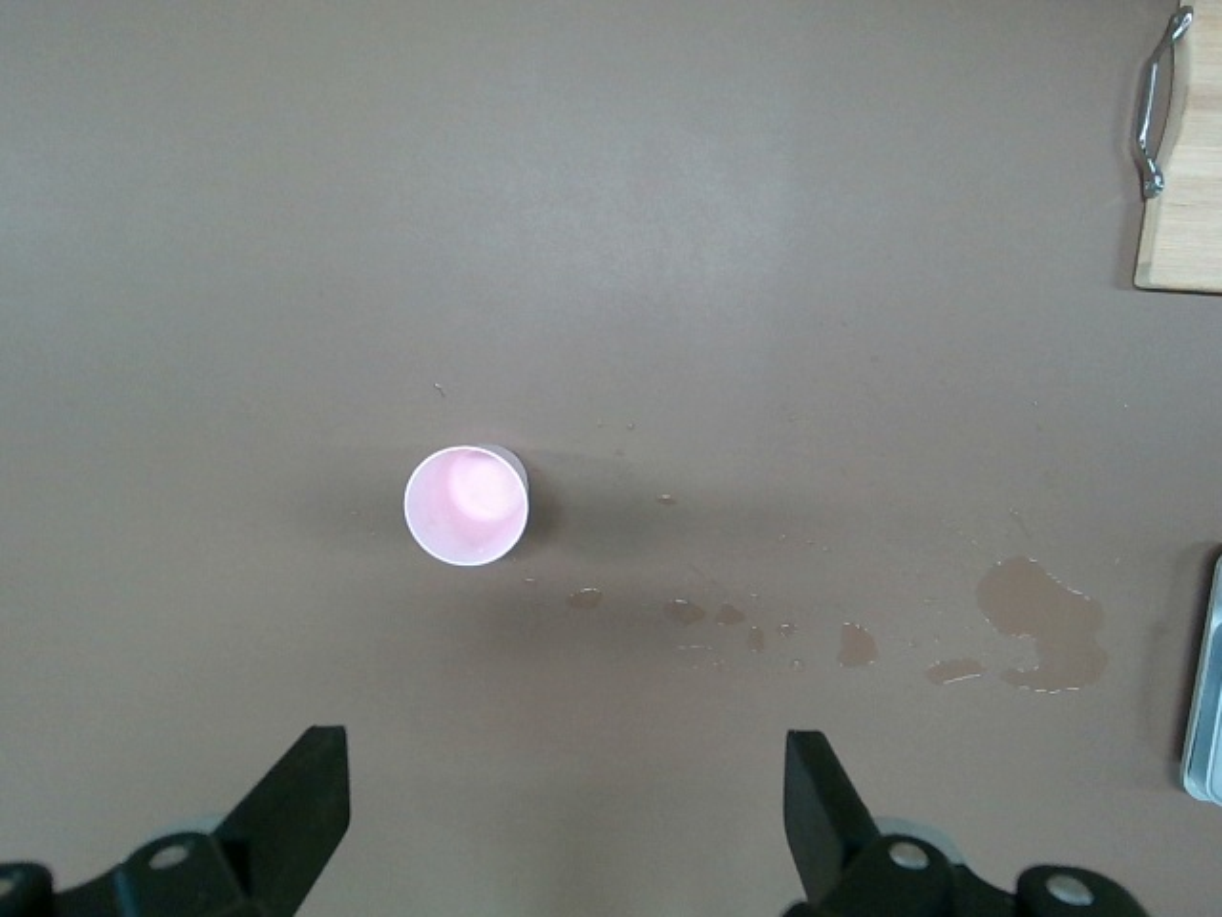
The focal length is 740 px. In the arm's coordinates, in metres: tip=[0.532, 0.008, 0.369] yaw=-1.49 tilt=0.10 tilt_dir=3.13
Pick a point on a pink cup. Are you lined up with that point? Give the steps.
Pink cup: at (464, 497)
Going straight down, the gripper lands at: (608, 453)
Error right in the image ≈ -0.102 m
Error up in the image ≈ -0.028 m
Image right, in the arm's axes = (cos(yaw), sin(yaw)) = (cos(-1.49), sin(-1.49)) = (0.081, -0.997)
Image up, in the arm's axes = (-sin(yaw), cos(yaw)) = (0.997, 0.081)
Move = error right × image right + error up × image up = -0.102 × (0.081, -0.997) + (-0.028) × (0.997, 0.081) = (-0.036, 0.099) m
New position = tip + move = (0.532, 0.008) + (-0.036, 0.099) = (0.496, 0.107) m
Distance to move = √((-0.036)² + 0.099²) = 0.105 m
Lined up (within 0.02 m)? 0.105 ≥ 0.02, so no
